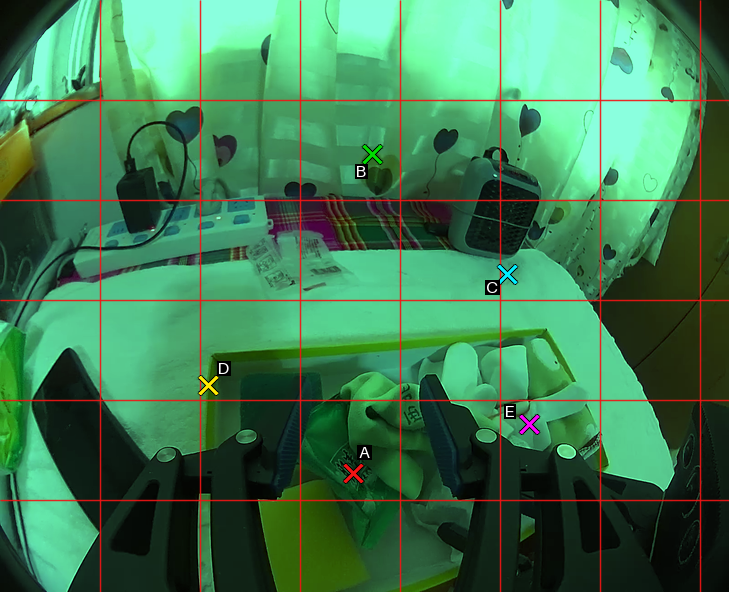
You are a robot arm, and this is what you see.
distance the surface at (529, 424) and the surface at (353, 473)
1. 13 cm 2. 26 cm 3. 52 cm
1.
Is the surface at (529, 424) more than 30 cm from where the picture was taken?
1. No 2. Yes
1.
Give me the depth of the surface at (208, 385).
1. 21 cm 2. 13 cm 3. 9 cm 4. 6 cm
2.
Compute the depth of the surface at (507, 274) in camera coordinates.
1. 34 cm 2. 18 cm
1.
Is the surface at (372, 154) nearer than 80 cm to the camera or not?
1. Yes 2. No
1.
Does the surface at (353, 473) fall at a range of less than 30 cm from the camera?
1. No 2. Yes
2.
